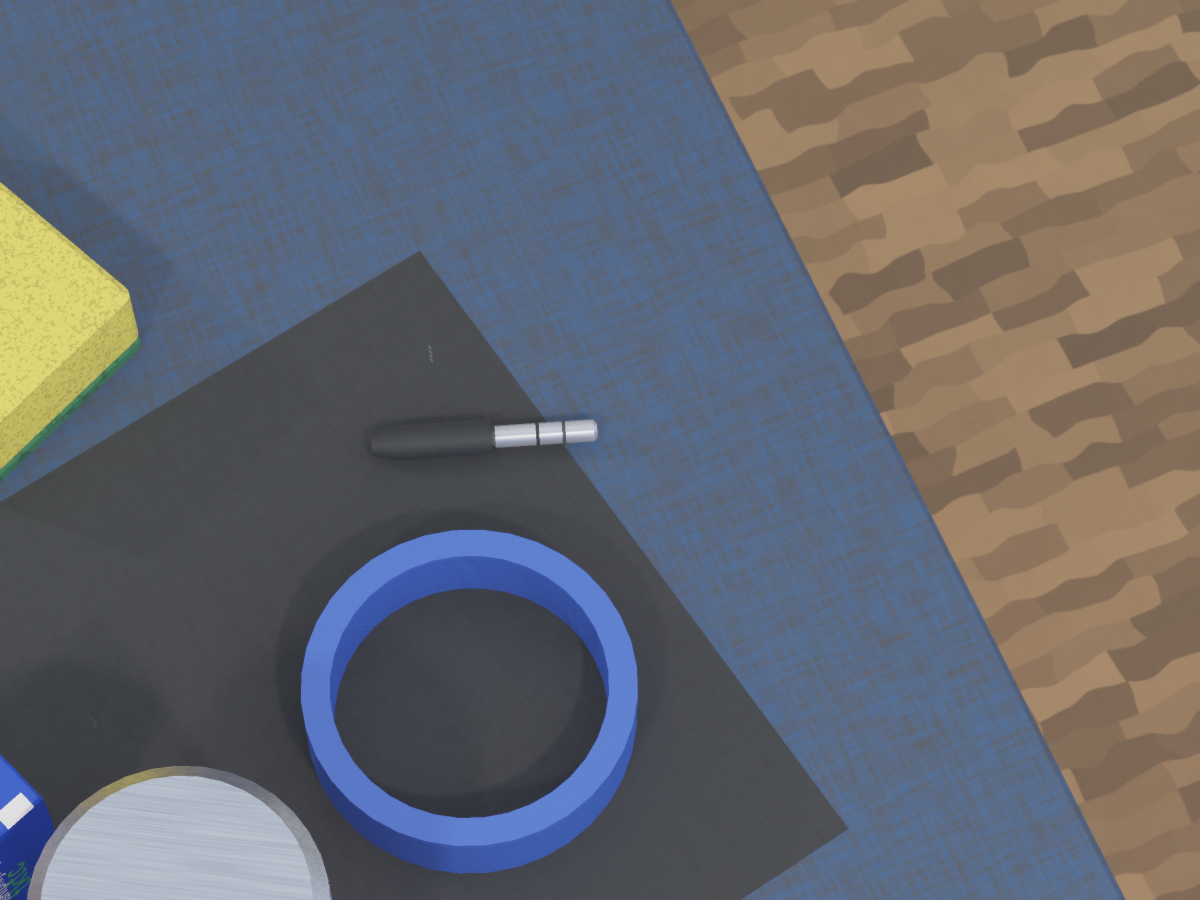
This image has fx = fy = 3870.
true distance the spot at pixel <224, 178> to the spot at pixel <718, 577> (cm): 19
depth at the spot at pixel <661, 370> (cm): 112
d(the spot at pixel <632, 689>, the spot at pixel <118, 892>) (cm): 17
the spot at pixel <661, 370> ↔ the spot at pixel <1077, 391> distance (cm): 81
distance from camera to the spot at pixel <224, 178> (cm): 114
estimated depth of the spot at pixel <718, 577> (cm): 109
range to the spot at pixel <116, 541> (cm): 109
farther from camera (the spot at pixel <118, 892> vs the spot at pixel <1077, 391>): spot at pixel <1077, 391>
